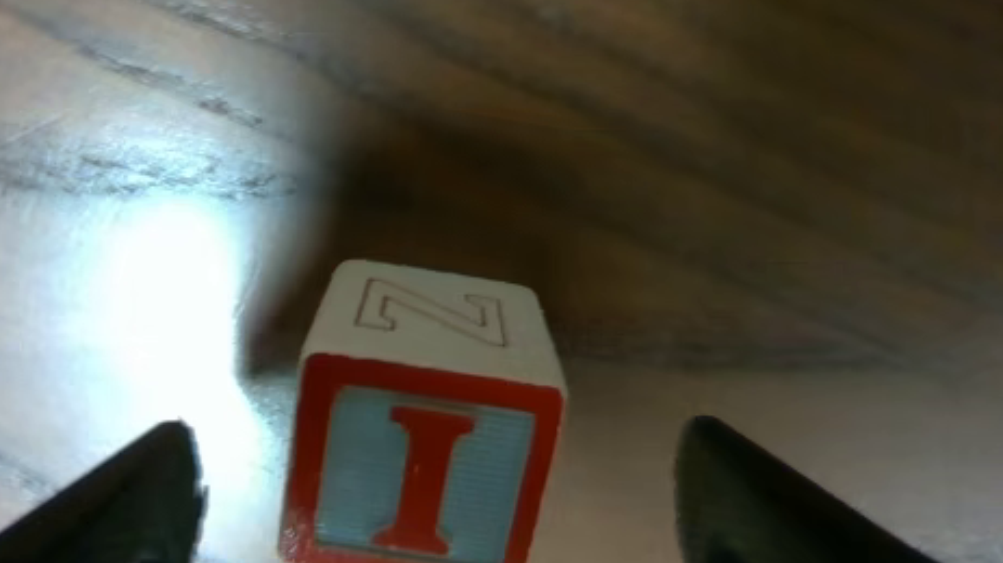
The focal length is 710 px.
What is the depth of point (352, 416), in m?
0.080
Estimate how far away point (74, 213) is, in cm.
10.6
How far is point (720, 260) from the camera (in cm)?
10.6
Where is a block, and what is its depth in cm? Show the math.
Pixel: (432, 384)
Edges: (298, 408), (552, 448)
Size in pixels = sqrt((552 - 298)**2 + (448 - 408)**2) = 257 px
Real size ~ 3.0 cm
Distance from the camera = focal length * real size / size in pixels = 710 * 3.0 / 257 = 8.3 cm
